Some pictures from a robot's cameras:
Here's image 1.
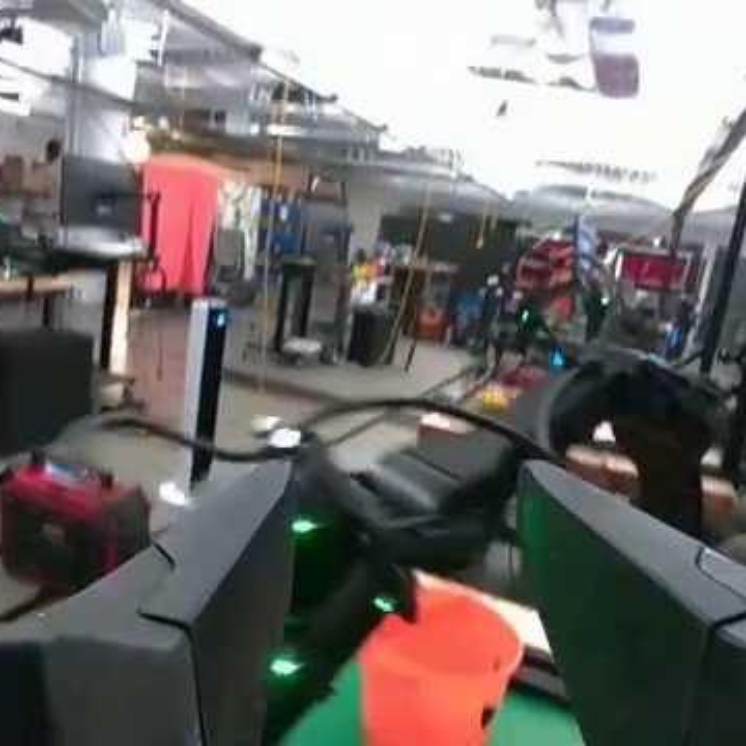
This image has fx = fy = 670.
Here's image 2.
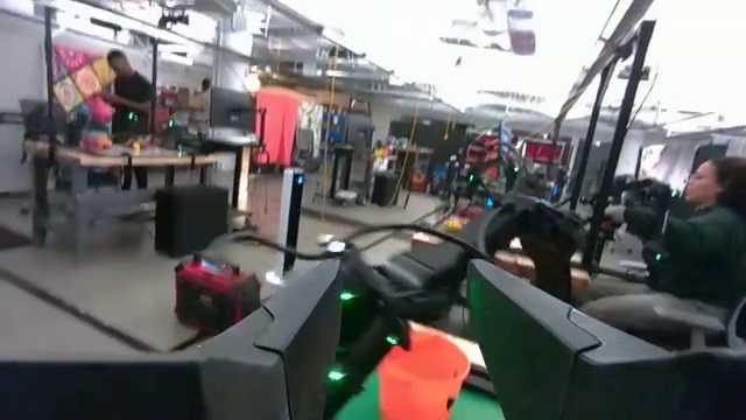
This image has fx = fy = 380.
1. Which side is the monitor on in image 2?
left
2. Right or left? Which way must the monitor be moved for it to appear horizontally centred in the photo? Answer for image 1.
right
